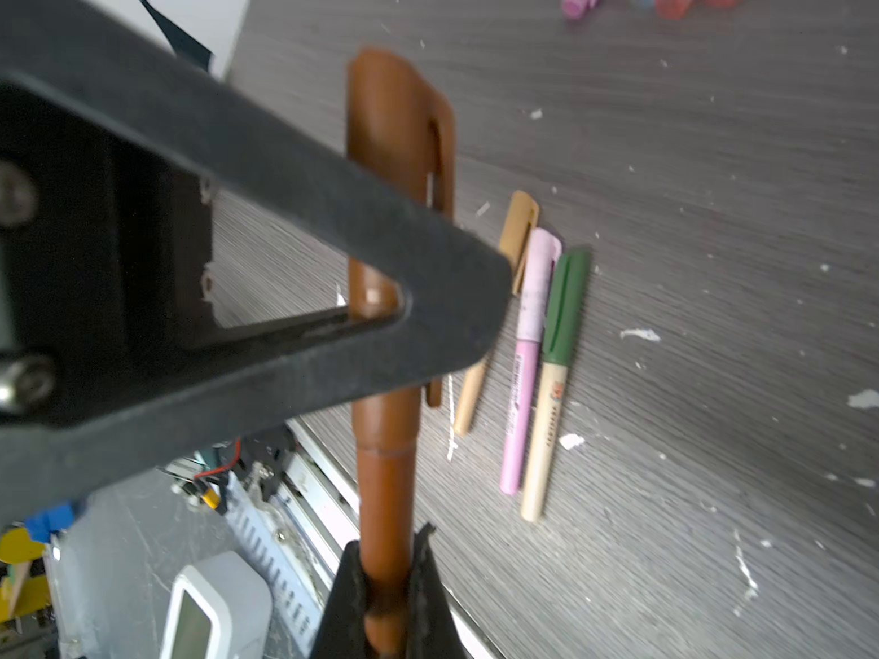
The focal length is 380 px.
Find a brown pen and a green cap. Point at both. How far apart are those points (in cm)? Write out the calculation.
Brown pen: at (399, 92), depth: about 5.1 cm
Green cap: at (572, 266), depth: about 19.4 cm
Offset in the image plane: about 9.4 cm
Depth offset = 19.4 - 5.1 = 14.3 cm
Total distance = sqrt(offset in the image plane^2 + depth offset^2) = sqrt(9.4^2 + 14.3^2) = 17.1 cm
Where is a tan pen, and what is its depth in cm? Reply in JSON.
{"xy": [523, 212], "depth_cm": 21.4}
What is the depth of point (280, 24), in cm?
39.3
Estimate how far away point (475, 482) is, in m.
0.23
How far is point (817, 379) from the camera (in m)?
0.15
